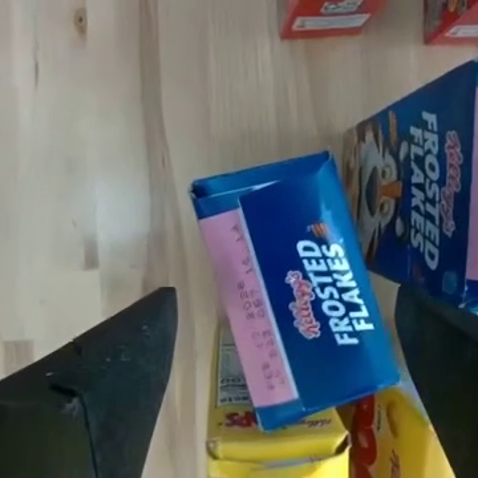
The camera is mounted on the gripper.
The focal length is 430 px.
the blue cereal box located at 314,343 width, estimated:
4 cm.
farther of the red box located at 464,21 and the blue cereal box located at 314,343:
The red box.
